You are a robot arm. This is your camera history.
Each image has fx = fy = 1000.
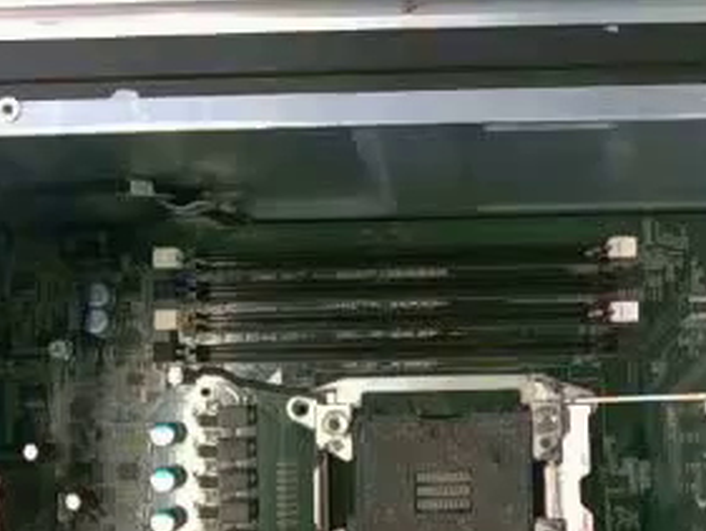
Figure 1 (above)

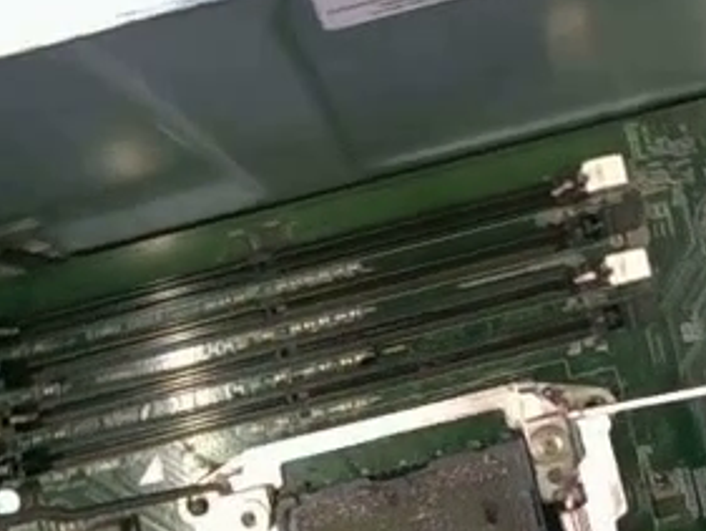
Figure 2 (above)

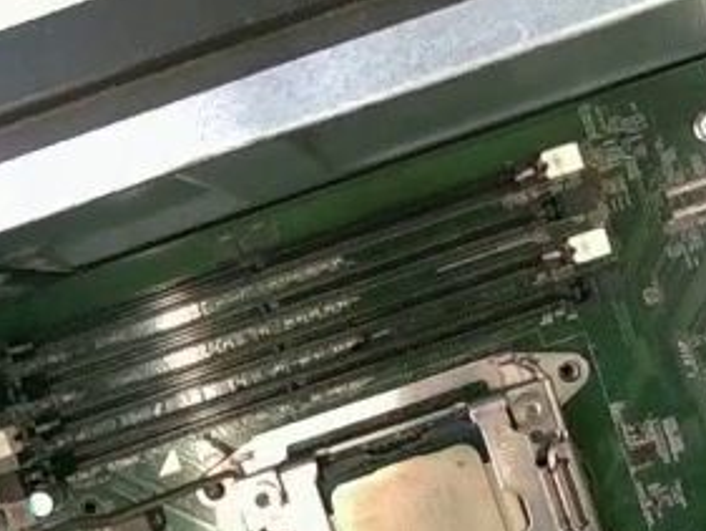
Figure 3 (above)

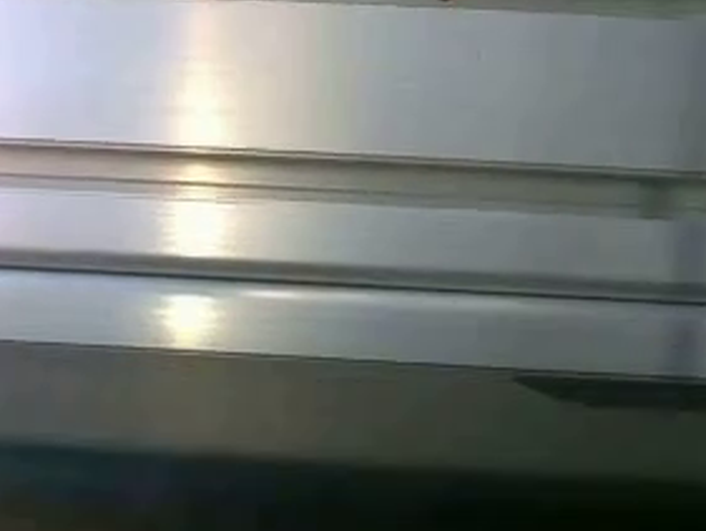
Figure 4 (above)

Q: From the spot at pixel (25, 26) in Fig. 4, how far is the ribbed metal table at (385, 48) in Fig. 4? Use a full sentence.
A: The segment joining the spot at pixel (25, 26) in Fig. 4 and the ribbed metal table at (385, 48) in Fig. 4 has a length of 74 millimeters.
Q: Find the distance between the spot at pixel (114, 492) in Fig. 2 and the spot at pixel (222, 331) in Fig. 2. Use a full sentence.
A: Taking depth into account, the spot at pixel (114, 492) in Fig. 2 and the spot at pixel (222, 331) in Fig. 2 are 45 millimeters apart.
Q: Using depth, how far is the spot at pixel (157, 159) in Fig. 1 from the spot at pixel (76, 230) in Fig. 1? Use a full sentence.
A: The Euclidean distance from the spot at pixel (157, 159) in Fig. 1 to the spot at pixel (76, 230) in Fig. 1 measures 84 millimeters.
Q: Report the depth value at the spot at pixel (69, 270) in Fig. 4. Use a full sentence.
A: The z-distance from the camera to the spot at pixel (69, 270) in Fig. 4 is 212 millimeters.
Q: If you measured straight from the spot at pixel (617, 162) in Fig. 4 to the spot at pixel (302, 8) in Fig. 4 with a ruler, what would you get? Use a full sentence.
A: From the spot at pixel (617, 162) in Fig. 4 to the spot at pixel (302, 8) in Fig. 4 it is 71 millimeters.
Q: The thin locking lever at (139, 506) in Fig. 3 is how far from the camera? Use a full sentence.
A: The camera is separated from the thin locking lever at (139, 506) in Fig. 3 by 252 millimeters.
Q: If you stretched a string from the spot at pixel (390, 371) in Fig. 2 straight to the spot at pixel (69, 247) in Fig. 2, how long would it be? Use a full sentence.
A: Taking depth into account, the spot at pixel (390, 371) in Fig. 2 and the spot at pixel (69, 247) in Fig. 2 are 80 millimeters apart.
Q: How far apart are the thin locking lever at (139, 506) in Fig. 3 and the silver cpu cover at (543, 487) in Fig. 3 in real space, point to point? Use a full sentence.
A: The straight-line distance between the thin locking lever at (139, 506) in Fig. 3 and the silver cpu cover at (543, 487) in Fig. 3 is 101 millimeters.
